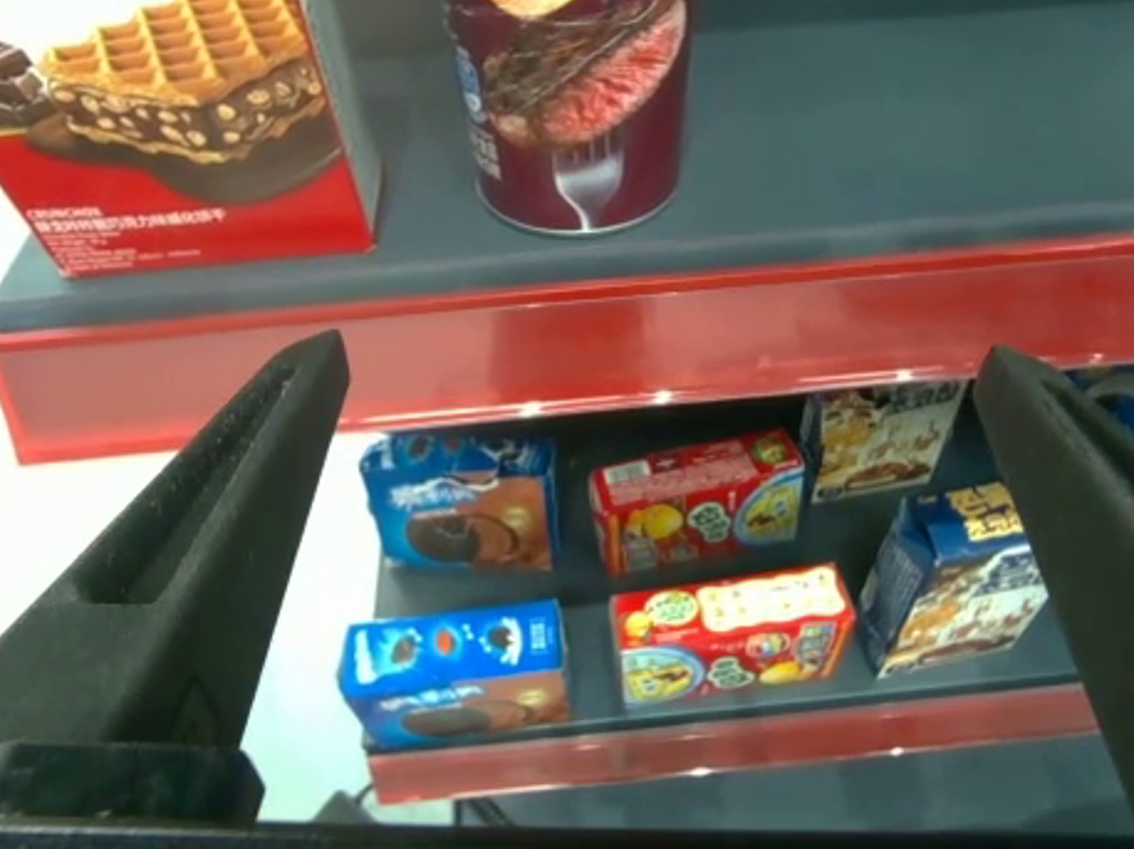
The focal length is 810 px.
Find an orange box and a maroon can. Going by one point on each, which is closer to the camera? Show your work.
Orange box: pixel (721, 637), depth ≈ 46.8 cm
Maroon can: pixel (565, 23), depth ≈ 19.4 cm
Compare the depths: 19.4 < 46.8
Closer to the camera: maroon can
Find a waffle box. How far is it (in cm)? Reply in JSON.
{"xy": [142, 82], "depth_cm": 19.3}
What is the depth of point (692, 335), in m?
0.236
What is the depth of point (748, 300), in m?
0.233
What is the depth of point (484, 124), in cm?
22.1
